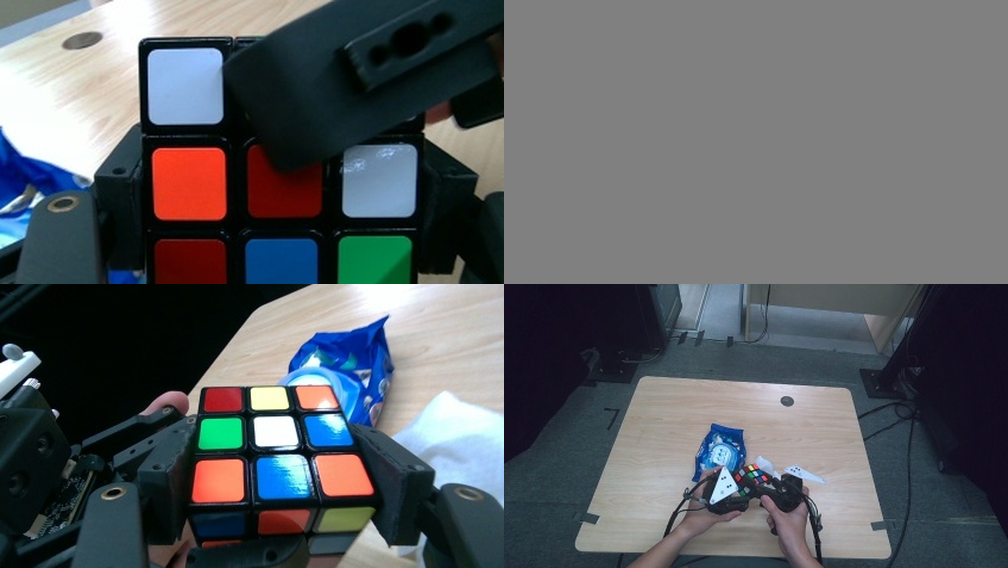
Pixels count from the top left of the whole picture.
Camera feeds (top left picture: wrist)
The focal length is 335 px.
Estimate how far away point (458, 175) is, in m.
0.069
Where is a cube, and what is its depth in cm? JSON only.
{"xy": [282, 181], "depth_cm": 7.1}
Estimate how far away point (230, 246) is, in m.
0.074
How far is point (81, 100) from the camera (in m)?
0.309
